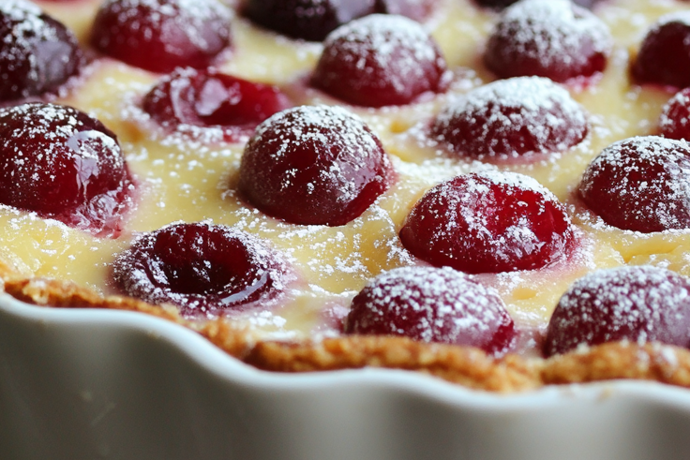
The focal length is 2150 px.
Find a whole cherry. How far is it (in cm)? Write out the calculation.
Pixel: (433, 310)
Opposite edges: (354, 299), (512, 319)
Span in the image = sqrt((512 - 354)^2 + (319 - 299)^2) = 159 px
Real span: about 2.2 cm
Depth = focal length * real span / span in the image = 2150 * 2.2 / 159 = 29.7 cm
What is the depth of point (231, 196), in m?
0.340
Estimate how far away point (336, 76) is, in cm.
36.6
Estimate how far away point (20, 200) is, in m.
0.333
